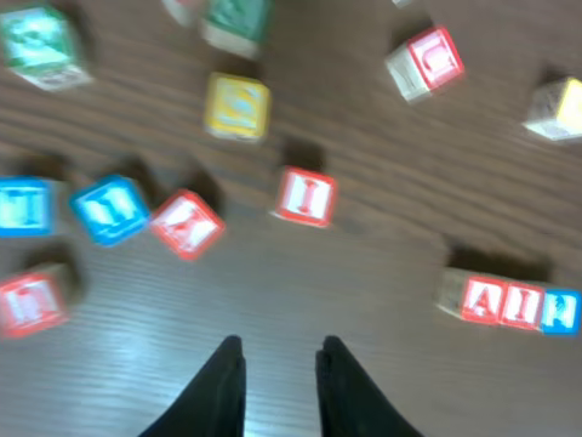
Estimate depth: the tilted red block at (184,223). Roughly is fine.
22 cm
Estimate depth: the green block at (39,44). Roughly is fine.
20 cm
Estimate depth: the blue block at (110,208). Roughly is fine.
22 cm
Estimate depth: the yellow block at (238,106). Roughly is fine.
23 cm
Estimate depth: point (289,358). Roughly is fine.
27 cm
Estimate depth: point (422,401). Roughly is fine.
30 cm
